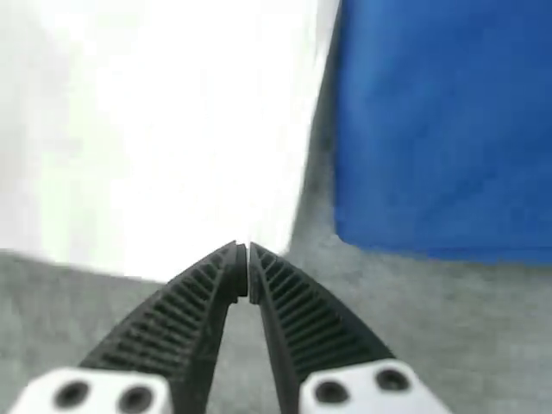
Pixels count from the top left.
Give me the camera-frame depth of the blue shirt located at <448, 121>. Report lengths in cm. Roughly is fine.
I'd estimate 15 centimetres.
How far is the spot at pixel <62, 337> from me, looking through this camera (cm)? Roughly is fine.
Estimated at 20 centimetres.
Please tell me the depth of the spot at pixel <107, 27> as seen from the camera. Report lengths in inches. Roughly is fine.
6 inches from the camera.
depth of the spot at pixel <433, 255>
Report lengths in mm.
151 millimetres from the camera.
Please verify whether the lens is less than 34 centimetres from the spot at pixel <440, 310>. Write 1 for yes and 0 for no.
1
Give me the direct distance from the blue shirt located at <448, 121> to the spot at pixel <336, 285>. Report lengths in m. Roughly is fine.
~0.09 metres
